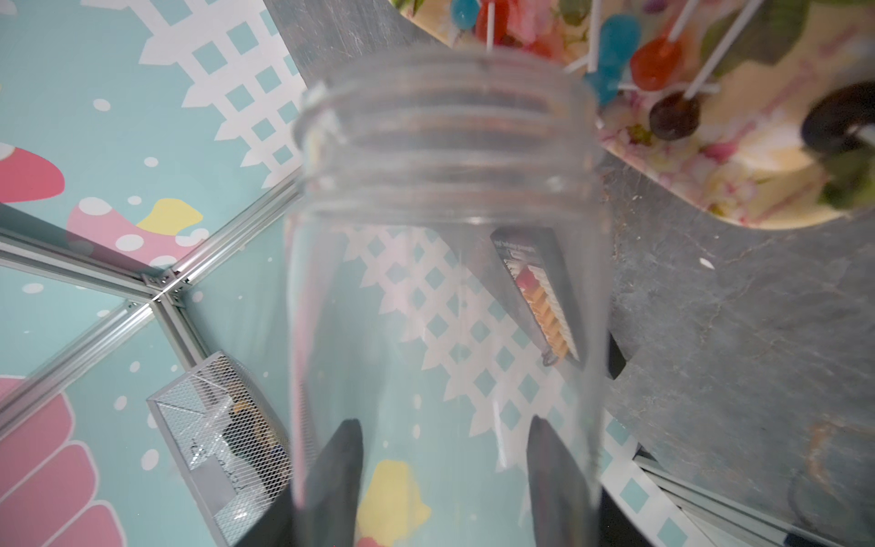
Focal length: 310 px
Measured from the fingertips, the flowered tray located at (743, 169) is 129 millimetres away.
